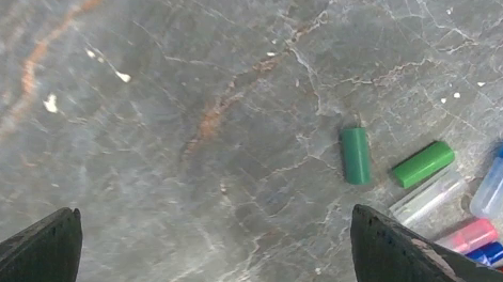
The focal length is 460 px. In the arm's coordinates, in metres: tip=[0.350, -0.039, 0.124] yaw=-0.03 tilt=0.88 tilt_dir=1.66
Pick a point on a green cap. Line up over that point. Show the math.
Green cap: at (419, 167)
Spot straight below the gripper: (245, 190)
Offset right in the picture ~ 0.094 m
Offset up in the picture ~ 0.013 m
Picture right, in the arm's axes = (cos(yaw), sin(yaw)) = (cos(-0.03), sin(-0.03)) = (1.000, -0.030)
Picture up, in the arm's axes = (-sin(yaw), cos(yaw)) = (0.030, 1.000)
Move = offset right * picture right + offset up * picture up = 0.094 * (1.000, -0.030) + 0.013 * (0.030, 1.000) = (0.094, 0.010) m
New position = tip + move = (0.350, -0.039) + (0.094, 0.010) = (0.444, -0.029) m
Length of the move = sqrt(0.094**2 + 0.010**2) = 0.095 m
Lined up before the move (within 0.02 m)? 0.095 >= 0.02, so no
